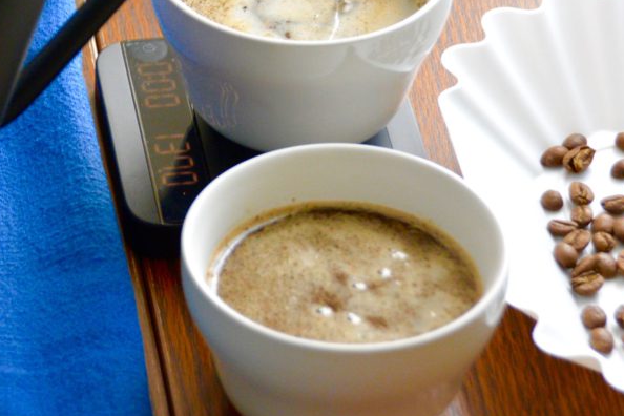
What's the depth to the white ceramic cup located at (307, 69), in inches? 23.9 in.
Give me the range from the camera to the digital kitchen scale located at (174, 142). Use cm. 65.5 cm.
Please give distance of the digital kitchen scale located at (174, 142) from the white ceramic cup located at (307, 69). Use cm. 6.9 cm.
